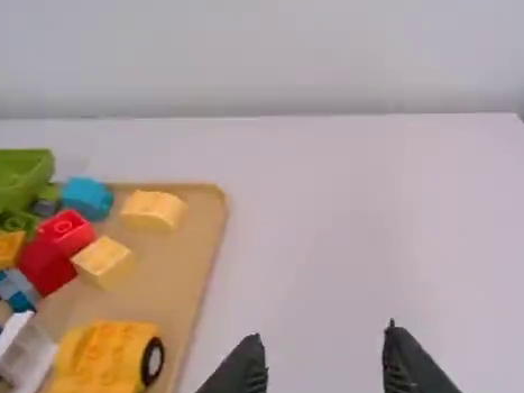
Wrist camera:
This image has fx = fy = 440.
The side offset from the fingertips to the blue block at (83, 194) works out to nine inches left.
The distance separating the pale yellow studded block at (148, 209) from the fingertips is thirteen inches.
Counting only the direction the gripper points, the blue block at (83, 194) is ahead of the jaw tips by eleven inches.
